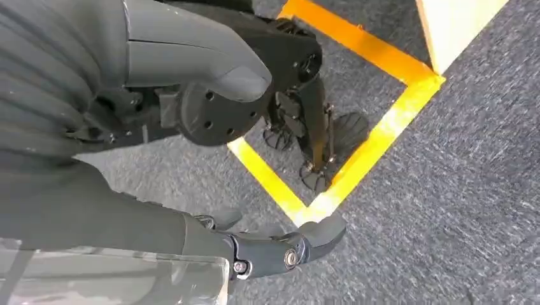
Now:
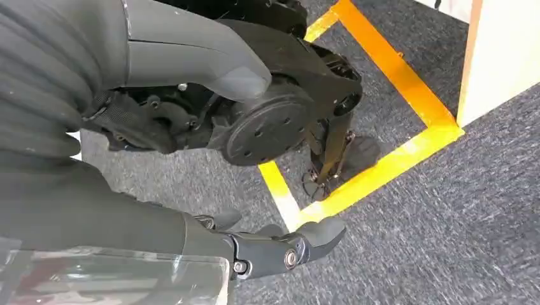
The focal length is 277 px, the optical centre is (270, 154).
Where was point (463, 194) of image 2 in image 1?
[464, 139]
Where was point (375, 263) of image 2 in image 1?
[398, 238]
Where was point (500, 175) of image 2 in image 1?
[494, 108]
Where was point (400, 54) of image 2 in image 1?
[359, 26]
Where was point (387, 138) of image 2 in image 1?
[372, 109]
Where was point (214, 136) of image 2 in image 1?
[163, 110]
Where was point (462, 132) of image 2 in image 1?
[443, 79]
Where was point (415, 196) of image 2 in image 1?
[417, 156]
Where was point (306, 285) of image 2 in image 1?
[334, 283]
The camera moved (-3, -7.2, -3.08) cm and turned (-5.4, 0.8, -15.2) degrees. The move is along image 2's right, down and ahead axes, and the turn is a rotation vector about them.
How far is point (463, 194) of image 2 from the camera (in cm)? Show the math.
Match in image 1: (464, 139)
Lens distortion: small
Corrected for the turn = (464, 139) rotated by (5.4, -0.8, 15.2) degrees = (459, 164)
Disparity in y = 164 - 194 = -30 px
Pixels from centre = 164 - 154 = 10 px
Depth = (focal length × move down - pixels from centre × move ahead) / disparity = (277 × (-7.2) - 10 × (-3.08)) / (-30) = (-1994.4 - (-30.8)) / (-30) = -1963.6 / (-30) = 65.5 cm
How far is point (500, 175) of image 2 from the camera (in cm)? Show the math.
Match in image 1: (494, 108)
Lens distortion: small
Corrected for the turn = (494, 108) rotated by (5.4, -0.8, 15.2) degrees = (497, 142)
Disparity in y = 142 - 175 = -33 px
Pixels from centre = 142 - 154 = -12 px
Depth = (focal length × move down - pixels from centre × move ahead) / disparity = (277 × (-7.2) - (-12) × (-3.08)) / (-33) = (-1994.4 - 36.96) / (-33) = -2031.36 / (-33) = 61.6 cm
